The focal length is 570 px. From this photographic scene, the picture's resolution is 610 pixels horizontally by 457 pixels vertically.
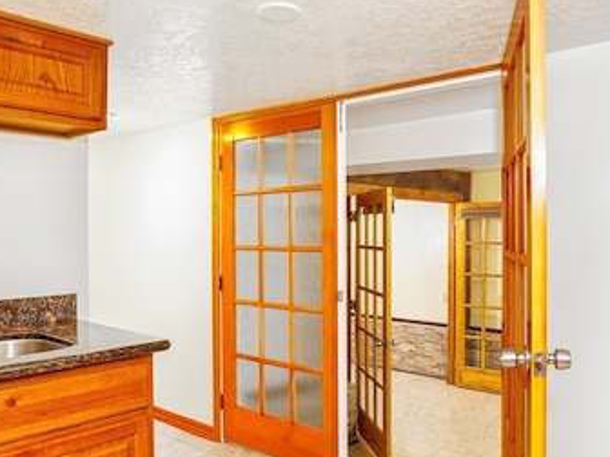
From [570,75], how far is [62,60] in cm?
195

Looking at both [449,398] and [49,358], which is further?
[449,398]

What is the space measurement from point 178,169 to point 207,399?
154cm

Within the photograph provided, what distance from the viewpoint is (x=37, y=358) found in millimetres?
1784

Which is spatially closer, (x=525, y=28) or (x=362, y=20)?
(x=525, y=28)

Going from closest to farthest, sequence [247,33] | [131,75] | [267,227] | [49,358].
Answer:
[49,358] < [247,33] < [131,75] < [267,227]

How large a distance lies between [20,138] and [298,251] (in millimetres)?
1425

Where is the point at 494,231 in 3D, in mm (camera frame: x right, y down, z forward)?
(1861, 30, 5353)

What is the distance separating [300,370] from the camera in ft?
10.4

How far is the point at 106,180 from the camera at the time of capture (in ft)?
14.9

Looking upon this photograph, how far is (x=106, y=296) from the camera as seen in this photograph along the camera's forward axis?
14.9 feet

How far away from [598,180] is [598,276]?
1.23 ft

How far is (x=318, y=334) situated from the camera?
312 centimetres

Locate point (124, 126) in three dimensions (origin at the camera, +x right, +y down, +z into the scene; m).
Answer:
(-1.19, -0.68, 4.01)

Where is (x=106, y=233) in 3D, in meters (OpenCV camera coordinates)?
(-1.50, 0.05, 4.53)

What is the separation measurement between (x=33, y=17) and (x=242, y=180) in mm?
1622

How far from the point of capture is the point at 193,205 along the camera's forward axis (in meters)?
3.82

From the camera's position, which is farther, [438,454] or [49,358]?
[438,454]

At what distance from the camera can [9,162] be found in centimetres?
246

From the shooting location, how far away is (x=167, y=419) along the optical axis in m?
4.04

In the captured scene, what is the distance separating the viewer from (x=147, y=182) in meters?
4.18

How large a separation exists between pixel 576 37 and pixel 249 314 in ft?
7.69

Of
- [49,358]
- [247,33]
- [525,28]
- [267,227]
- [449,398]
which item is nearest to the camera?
[525,28]
